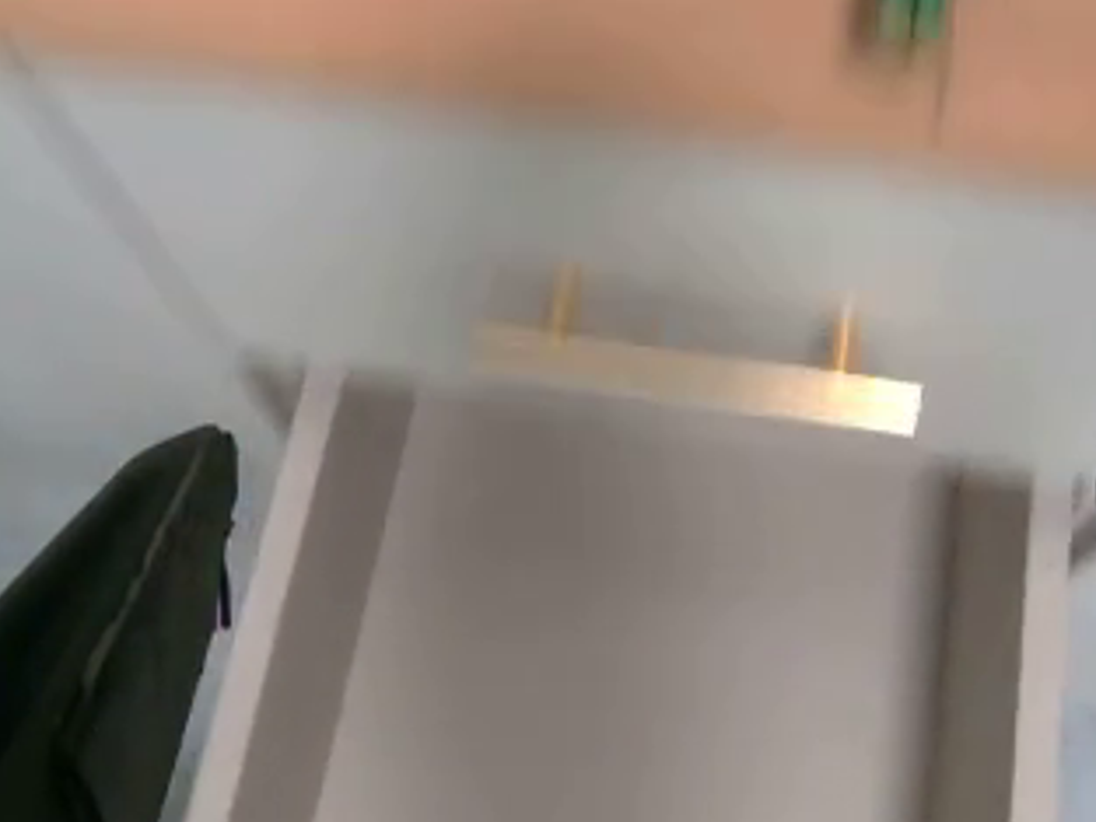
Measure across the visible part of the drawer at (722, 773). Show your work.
Real span ≈ 35.6 cm
Endpoints: (214, 730), (1051, 802)
Span in the image = √((1051 - 214)² + (802 - 730)²) = 840 px
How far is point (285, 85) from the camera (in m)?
0.293
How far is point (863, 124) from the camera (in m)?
0.285
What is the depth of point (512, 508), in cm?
67.4
